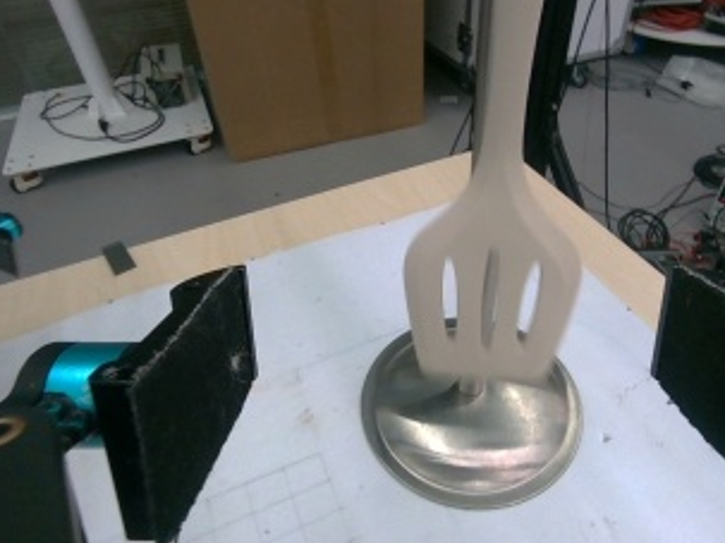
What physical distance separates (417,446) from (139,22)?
225.5 cm

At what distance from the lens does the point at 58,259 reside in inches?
59.98

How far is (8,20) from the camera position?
79.22 inches

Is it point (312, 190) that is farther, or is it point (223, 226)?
point (312, 190)

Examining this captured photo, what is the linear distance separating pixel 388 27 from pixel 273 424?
162.2cm

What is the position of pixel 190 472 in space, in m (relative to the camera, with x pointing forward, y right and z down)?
(0.076, -0.025, 0.029)

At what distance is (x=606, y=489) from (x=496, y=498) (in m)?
0.067

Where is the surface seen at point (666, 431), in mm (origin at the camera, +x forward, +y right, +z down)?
(321, 196, 104)

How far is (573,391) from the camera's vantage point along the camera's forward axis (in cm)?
34.3

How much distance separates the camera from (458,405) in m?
0.343

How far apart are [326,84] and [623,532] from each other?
168.9 cm

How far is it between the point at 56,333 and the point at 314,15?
1441mm

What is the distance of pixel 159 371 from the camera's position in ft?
0.225

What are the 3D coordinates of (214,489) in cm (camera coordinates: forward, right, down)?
(32.4, -9.0, 13.4)

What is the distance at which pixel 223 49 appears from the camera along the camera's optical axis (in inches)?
62.97

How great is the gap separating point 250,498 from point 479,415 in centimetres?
15.2

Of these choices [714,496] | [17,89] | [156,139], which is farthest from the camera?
[17,89]

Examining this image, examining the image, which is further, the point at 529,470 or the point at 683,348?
the point at 529,470

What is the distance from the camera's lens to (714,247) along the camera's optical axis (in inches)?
53.00

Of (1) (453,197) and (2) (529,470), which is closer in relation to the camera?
(2) (529,470)

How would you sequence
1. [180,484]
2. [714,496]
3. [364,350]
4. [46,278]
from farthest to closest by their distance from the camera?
[46,278] → [364,350] → [714,496] → [180,484]

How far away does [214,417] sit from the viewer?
0.275 feet

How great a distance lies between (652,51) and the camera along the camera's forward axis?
2427mm
